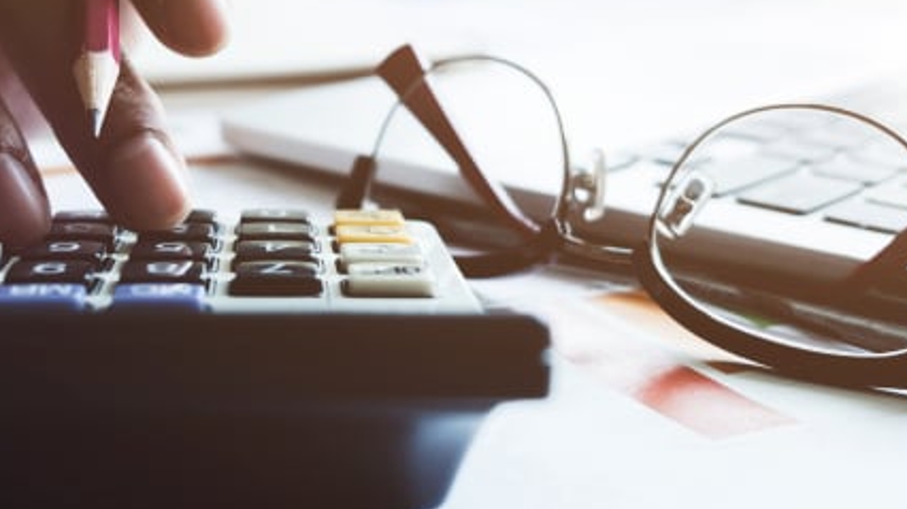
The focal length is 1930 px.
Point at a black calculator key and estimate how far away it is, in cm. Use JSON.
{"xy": [277, 280], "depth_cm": 27.5}
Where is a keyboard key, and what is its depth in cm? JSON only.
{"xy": [799, 192], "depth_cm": 36.9}
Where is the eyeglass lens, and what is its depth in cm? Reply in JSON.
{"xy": [799, 231], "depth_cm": 35.1}
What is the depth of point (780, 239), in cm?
34.7
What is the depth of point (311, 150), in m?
0.434
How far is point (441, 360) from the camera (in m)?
0.248
